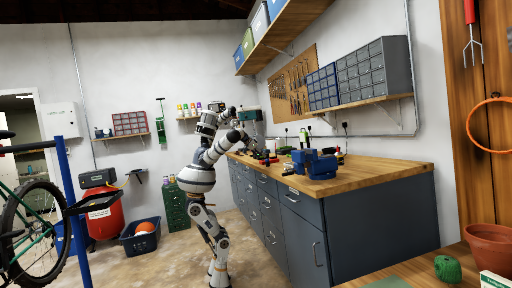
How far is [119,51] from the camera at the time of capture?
3.31m

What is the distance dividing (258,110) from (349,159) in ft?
6.87

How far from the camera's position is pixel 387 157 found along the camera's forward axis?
1.50 m

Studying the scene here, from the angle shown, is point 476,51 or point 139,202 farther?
point 139,202

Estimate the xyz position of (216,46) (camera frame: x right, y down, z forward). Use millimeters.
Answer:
(-603, -1488, 3659)

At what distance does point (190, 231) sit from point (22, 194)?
1999 mm

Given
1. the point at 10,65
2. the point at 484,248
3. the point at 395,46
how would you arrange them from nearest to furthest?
the point at 484,248
the point at 395,46
the point at 10,65

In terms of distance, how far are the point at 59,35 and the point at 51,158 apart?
1.60 metres

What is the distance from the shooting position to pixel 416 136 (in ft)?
4.22

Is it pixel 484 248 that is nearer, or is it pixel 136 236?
pixel 484 248

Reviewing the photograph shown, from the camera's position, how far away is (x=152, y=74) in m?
3.43

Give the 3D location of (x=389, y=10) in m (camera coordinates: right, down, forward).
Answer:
(0.737, -0.737, 1.324)

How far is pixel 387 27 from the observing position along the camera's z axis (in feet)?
4.44

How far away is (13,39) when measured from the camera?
2.99 meters

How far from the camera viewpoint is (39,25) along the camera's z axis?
3058 mm

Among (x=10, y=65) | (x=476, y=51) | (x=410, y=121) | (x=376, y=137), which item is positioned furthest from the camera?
(x=10, y=65)

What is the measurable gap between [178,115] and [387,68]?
2.84m

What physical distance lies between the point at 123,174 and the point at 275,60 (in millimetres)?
2583

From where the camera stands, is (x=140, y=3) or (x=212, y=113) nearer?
(x=212, y=113)

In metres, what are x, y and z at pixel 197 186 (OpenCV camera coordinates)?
(-0.407, 0.296, 1.668)

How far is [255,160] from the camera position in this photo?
2.28m

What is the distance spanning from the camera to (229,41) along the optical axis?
12.173 ft

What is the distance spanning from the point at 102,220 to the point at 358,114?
3024mm
